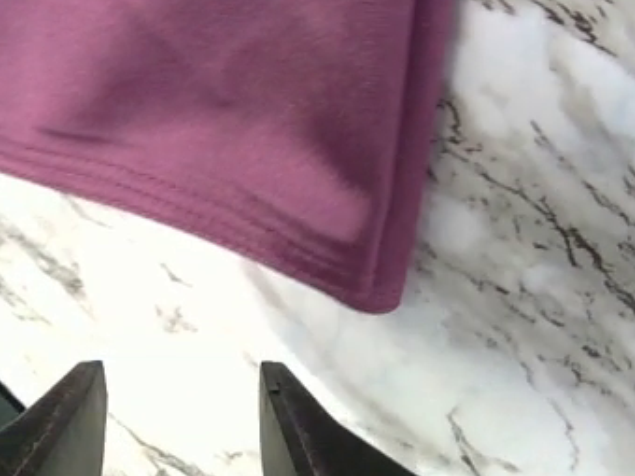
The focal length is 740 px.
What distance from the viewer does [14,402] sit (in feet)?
1.041

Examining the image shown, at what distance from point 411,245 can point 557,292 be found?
28 millimetres

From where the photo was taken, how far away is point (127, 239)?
7.74 inches

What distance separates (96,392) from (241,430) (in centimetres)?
10.1

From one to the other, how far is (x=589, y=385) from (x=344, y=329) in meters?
0.053

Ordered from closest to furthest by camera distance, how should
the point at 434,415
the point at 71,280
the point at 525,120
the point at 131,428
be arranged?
1. the point at 525,120
2. the point at 434,415
3. the point at 71,280
4. the point at 131,428

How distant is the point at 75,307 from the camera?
0.233 m

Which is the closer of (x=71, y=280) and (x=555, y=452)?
(x=555, y=452)

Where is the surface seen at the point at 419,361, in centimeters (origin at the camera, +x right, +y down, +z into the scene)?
(2.2, 2.8, 16.7)

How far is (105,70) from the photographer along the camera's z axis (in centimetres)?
16.1

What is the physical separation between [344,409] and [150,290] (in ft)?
0.209

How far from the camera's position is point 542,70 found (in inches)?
4.66

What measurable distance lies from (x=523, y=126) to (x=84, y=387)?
0.278 ft

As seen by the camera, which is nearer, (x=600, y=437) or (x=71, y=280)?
(x=600, y=437)

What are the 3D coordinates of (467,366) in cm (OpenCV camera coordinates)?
(3.1, 2.8, 16.1)

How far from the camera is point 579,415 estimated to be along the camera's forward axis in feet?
0.502

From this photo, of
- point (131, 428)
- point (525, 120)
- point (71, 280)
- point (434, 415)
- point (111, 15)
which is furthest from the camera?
point (131, 428)

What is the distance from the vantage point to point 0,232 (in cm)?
23.1

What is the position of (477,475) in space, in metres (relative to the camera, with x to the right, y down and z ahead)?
(0.038, 0.057, 0.179)

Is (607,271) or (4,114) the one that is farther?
(4,114)

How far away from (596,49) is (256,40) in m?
0.058

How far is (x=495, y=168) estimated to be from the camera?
0.131 meters

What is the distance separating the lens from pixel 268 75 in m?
0.141
